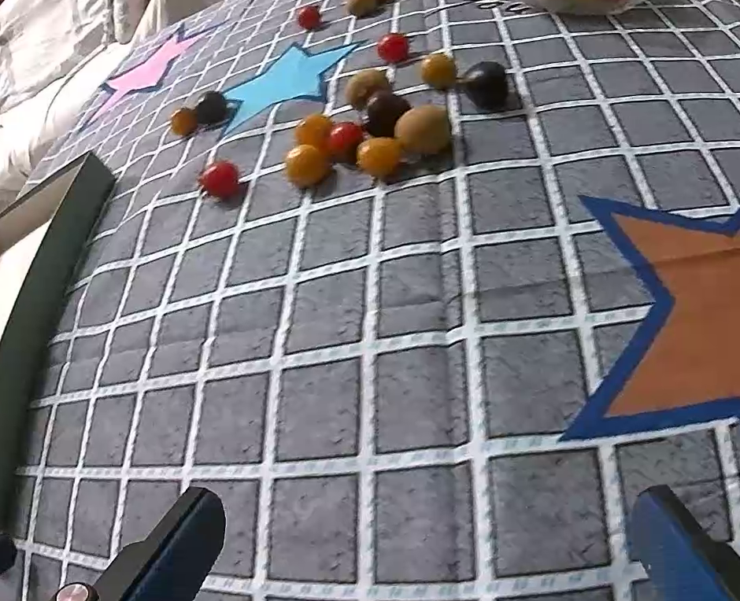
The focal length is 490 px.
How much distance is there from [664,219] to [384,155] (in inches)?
5.04

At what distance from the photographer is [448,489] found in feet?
0.46

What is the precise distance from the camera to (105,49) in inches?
47.28

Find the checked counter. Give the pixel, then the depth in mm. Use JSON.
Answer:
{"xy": [438, 366], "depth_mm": 164}

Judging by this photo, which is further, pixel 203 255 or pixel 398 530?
pixel 203 255

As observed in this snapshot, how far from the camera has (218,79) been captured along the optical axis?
398mm

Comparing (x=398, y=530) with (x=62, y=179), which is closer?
(x=398, y=530)

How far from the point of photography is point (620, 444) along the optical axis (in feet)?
0.42

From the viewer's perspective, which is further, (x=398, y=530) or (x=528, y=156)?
(x=528, y=156)

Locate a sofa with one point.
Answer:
(43, 22)

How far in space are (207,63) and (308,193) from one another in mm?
308

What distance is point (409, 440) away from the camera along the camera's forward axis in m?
0.15

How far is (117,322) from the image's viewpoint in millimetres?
248

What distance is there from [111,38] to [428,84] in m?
1.38

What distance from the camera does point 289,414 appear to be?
176mm

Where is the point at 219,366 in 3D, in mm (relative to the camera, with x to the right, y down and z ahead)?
(-65, 27, 201)

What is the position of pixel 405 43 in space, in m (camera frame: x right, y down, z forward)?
(0.019, -0.172, 0.290)

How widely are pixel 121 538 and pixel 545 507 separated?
0.17 metres

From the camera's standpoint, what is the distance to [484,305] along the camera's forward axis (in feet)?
0.56
